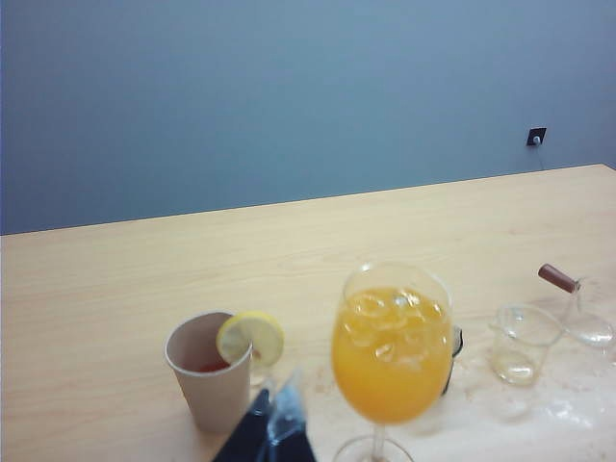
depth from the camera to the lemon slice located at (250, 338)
374 mm or so.
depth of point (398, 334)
281 mm or so.
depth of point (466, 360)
474 mm or so.
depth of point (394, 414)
264 mm or so.
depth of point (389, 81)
1840 mm or so.
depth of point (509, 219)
725 mm or so.
